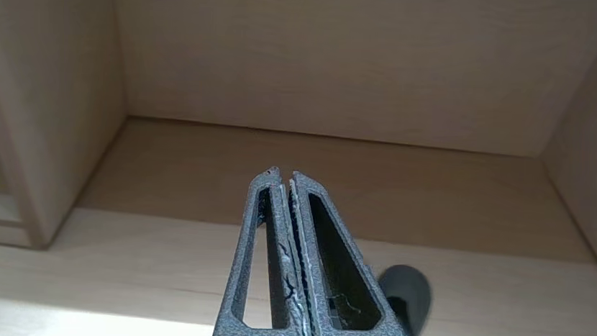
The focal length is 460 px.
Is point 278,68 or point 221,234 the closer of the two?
point 221,234

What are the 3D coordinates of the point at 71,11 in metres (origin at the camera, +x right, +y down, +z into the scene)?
(-0.456, -0.315, 0.912)

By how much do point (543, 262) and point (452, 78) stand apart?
0.482 meters

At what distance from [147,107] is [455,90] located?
825 mm

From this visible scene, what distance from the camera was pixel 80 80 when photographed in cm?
98.1

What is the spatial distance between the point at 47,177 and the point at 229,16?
0.572 metres

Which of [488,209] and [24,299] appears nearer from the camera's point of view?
[24,299]

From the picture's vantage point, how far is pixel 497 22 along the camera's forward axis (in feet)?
3.724

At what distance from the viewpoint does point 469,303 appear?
3.043ft

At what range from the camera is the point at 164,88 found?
1.259m

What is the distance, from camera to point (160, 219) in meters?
1.009

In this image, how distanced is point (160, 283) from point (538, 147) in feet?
3.453

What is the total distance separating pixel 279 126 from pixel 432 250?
1.754 ft

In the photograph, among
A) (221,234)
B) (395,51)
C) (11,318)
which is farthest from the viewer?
(395,51)

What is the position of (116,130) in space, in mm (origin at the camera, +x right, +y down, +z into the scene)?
(-496, -102, 1229)

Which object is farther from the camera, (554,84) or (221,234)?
(554,84)

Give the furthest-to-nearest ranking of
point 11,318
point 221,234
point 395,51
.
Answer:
1. point 395,51
2. point 221,234
3. point 11,318

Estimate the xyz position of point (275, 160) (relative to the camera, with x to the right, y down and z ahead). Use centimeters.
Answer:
(-6.0, -1.7, 117.6)

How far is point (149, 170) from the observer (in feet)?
3.716

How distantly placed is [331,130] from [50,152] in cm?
72.9

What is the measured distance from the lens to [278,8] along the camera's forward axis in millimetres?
1134

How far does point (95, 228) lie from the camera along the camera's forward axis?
0.963 meters

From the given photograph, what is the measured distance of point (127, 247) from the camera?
0.934 metres
